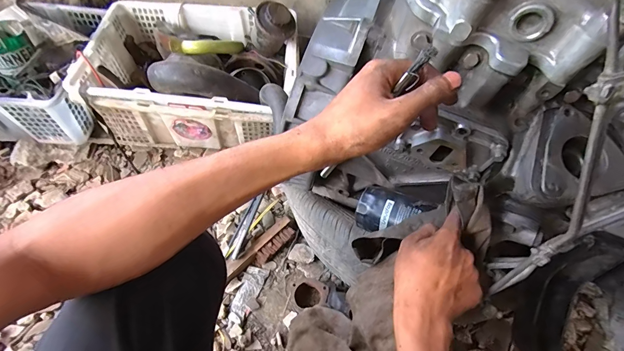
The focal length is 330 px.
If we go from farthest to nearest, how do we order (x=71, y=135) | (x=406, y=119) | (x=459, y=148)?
1. (x=71, y=135)
2. (x=459, y=148)
3. (x=406, y=119)

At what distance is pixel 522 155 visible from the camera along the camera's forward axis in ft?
1.182

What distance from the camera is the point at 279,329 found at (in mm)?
641

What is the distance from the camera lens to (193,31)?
2.871ft

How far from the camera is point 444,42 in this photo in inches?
12.83

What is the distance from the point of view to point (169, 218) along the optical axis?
0.832ft

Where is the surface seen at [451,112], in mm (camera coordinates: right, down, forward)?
(155, -70, 364)

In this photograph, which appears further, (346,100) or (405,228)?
(405,228)

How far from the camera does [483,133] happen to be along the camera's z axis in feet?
1.175

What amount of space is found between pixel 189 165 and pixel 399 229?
270 mm

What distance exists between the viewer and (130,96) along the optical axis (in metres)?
0.673

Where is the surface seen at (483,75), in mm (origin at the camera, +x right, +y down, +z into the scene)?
(175, -102, 334)

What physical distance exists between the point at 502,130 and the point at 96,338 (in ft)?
1.454

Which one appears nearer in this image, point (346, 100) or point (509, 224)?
point (346, 100)

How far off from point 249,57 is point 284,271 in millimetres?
514

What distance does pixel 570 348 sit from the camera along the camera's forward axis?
2.107 feet

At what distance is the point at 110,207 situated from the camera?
24.4 cm

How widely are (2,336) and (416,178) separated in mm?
789

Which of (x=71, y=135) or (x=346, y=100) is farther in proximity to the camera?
(x=71, y=135)

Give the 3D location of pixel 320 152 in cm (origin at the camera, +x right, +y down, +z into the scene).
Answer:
(0.7, -1.8, 26.3)

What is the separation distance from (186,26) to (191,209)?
798 mm

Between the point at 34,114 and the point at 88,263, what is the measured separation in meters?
0.652

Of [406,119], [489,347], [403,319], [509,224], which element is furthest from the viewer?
[489,347]
